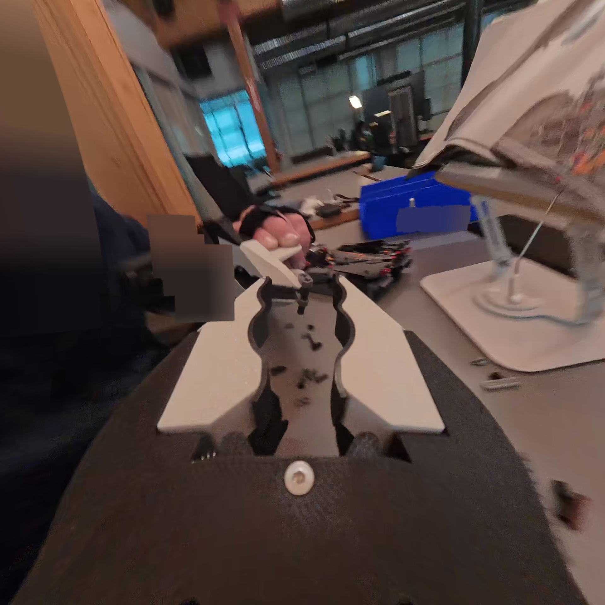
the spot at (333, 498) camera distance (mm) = 47
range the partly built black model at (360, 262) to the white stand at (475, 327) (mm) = 192
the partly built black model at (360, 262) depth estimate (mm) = 433
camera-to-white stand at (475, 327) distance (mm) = 323
